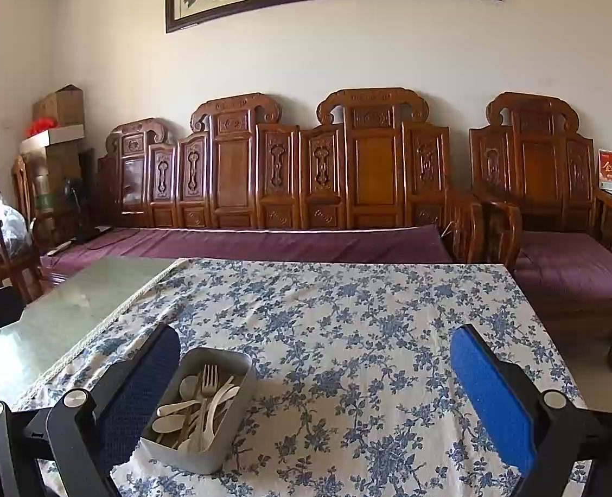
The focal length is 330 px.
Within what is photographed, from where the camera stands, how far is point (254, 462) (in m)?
0.379

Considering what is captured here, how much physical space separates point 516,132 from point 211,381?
1570 millimetres

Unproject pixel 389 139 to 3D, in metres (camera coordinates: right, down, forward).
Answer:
(0.382, -0.498, 1.446)

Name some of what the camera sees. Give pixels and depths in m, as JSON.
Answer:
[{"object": "tin", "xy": [238, 361], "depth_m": 0.528}]

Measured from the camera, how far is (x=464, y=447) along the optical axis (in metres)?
0.357

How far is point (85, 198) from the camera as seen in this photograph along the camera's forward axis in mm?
1777

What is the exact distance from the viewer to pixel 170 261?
3.437 ft

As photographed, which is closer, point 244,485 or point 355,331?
point 244,485

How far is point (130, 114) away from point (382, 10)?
62.95 inches

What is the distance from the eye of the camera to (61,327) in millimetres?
673

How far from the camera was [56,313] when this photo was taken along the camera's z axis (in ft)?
2.427

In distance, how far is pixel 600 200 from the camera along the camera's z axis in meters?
1.123

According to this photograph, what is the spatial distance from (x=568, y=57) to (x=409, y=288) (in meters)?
1.545

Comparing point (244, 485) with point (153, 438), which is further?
point (153, 438)

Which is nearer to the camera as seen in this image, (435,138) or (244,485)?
(244,485)

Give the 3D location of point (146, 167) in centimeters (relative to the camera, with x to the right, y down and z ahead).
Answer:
(-95.9, -47.5, 180.5)

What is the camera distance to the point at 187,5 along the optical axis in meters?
1.449

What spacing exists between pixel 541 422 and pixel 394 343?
1.834 feet
